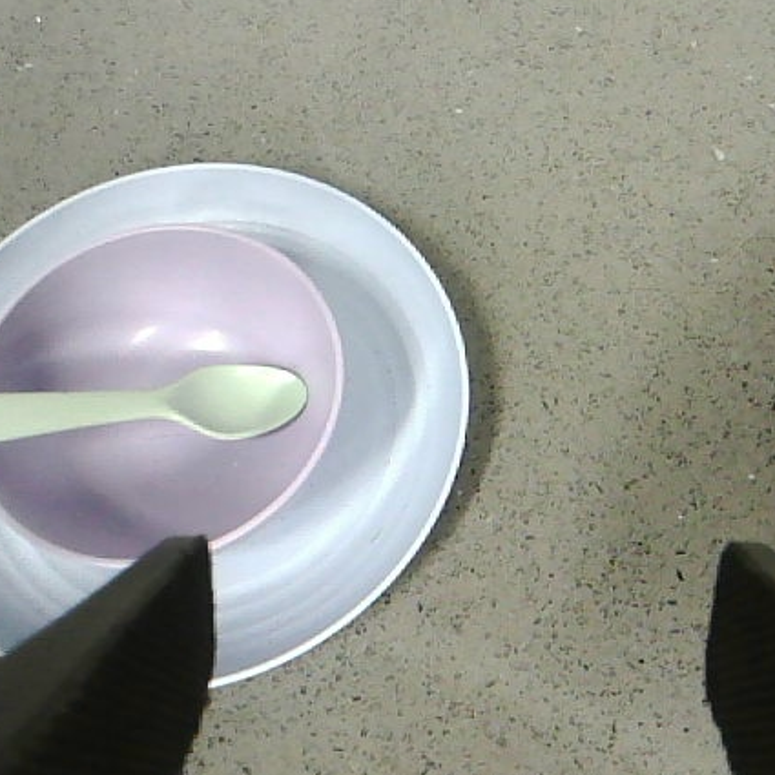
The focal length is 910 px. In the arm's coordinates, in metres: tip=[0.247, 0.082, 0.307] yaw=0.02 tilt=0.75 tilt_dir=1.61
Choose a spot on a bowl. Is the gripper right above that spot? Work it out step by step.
Bowl: pixel (148, 307)
Where the gripper would land: (468, 696)
Gap right in the image ~ -0.133 m
Gap up in the image ~ 0.149 m
Image right, in the arm's axes = (cos(yaw), sin(yaw)) = (cos(0.02), sin(0.02)) = (1.000, 0.020)
Image up, in the arm's axes = (-sin(yaw), cos(yaw)) = (-0.020, 1.000)
Move = gap right * image right + gap up * image up = -0.133 * (1.000, 0.020) + 0.149 * (-0.020, 1.000) = (-0.136, 0.146) m
Goal = tip + move = (0.247, 0.082) + (-0.136, 0.146) = (0.111, 0.228) m
Length of the move = sqrt((-0.136)**2 + 0.146**2) = 0.200 m
Lined up (within 0.02 m)? 0.200 >= 0.02, so no
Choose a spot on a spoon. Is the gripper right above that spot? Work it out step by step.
Spoon: pixel (217, 400)
Where the gripper would land: (468, 696)
Gap right in the image ~ -0.100 m
Gap up in the image ~ 0.108 m
Image right, in the arm's axes = (cos(yaw), sin(yaw)) = (cos(0.02), sin(0.02)) = (1.000, 0.020)
Image up, in the arm's axes = (-sin(yaw), cos(yaw)) = (-0.020, 1.000)
Move = gap right * image right + gap up * image up = -0.100 * (1.000, 0.020) + 0.108 * (-0.020, 1.000) = (-0.102, 0.106) m
Goal = tip + move = (0.247, 0.082) + (-0.102, 0.106) = (0.145, 0.188) m
Length of the move = sqrt((-0.102)**2 + 0.106**2) = 0.147 m
Lined up (within 0.02 m)? 0.147 >= 0.02, so no
